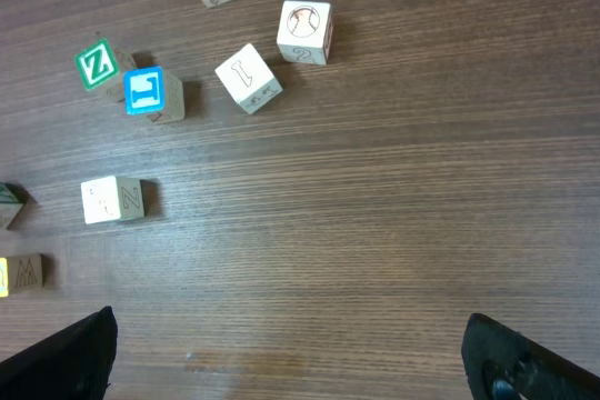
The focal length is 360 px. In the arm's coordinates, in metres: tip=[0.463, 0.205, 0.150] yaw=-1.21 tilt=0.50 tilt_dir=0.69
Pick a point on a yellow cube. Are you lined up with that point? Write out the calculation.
Yellow cube: at (8, 276)
Going straight down, the gripper lands at: (330, 260)
Offset right in the image ≈ -0.239 m
Offset up in the image ≈ -0.017 m
Image right, in the arm's axes = (cos(yaw), sin(yaw)) = (cos(-1.21), sin(-1.21)) = (0.353, -0.936)
Image up, in the arm's axes = (-sin(yaw), cos(yaw)) = (0.936, 0.353)
Move = offset right × image right + offset up × image up = -0.239 × (0.353, -0.936) + (-0.017) × (0.936, 0.353) = (-0.100, 0.218) m
Target = tip + move = (0.463, 0.205) + (-0.100, 0.218) = (0.363, 0.423) m
Length of the move = √((-0.100)² + 0.218²) = 0.240 m
Lined up (within 0.02 m)? 0.240 ≥ 0.02, so no
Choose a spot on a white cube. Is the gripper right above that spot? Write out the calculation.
White cube: at (245, 73)
Going straight down, the gripper lands at: (330, 260)
Offset right in the image ≈ -0.053 m
Offset up in the image ≈ 0.122 m
Image right, in the arm's axes = (cos(yaw), sin(yaw)) = (cos(-1.21), sin(-1.21)) = (0.353, -0.936)
Image up, in the arm's axes = (-sin(yaw), cos(yaw)) = (0.936, 0.353)
Move = offset right × image right + offset up × image up = -0.053 × (0.353, -0.936) + 0.122 × (0.936, 0.353) = (0.095, 0.093) m
Target = tip + move = (0.463, 0.205) + (0.095, 0.093) = (0.558, 0.298) m
Length of the move = √(0.095² + 0.093²) = 0.133 m
Lined up (within 0.02 m)? 0.133 ≥ 0.02, so no
